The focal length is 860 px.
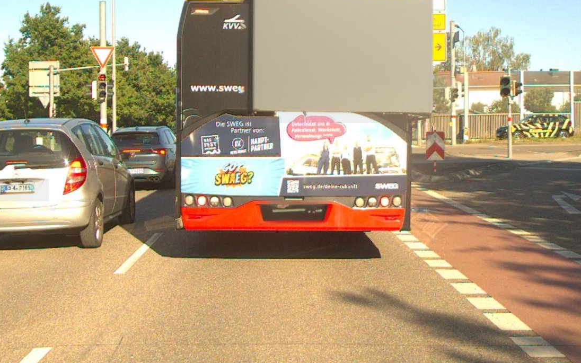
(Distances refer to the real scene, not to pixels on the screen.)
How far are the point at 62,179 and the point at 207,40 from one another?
3041 millimetres

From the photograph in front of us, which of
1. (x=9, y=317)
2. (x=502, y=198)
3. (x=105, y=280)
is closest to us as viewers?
(x=9, y=317)

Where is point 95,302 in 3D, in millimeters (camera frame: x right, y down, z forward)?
(-1691, 993, 7528)

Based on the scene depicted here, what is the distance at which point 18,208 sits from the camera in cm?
1032

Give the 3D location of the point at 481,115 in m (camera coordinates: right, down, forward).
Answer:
(14.62, -4.81, 65.22)

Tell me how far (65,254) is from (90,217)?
1.69 ft

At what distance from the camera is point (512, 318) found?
22.6ft

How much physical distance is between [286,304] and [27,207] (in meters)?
3.47

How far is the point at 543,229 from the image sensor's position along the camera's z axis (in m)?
12.6

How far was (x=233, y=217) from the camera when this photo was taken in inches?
359

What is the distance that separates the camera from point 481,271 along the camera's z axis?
29.8 feet

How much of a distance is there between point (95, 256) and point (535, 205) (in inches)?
367

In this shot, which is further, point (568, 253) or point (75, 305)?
point (568, 253)

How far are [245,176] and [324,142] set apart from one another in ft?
2.96

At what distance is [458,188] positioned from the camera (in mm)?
19847

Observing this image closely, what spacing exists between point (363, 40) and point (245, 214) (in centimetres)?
216

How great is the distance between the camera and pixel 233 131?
9.04m

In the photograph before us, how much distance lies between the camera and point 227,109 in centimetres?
911

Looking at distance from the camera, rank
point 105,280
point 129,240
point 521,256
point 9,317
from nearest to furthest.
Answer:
point 9,317 < point 105,280 < point 521,256 < point 129,240

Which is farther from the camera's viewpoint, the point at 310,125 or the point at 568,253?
the point at 568,253

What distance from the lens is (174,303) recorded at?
294 inches

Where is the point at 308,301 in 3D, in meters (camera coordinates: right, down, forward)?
(0.15, 0.96, 7.33)

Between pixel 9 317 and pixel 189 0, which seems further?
pixel 189 0
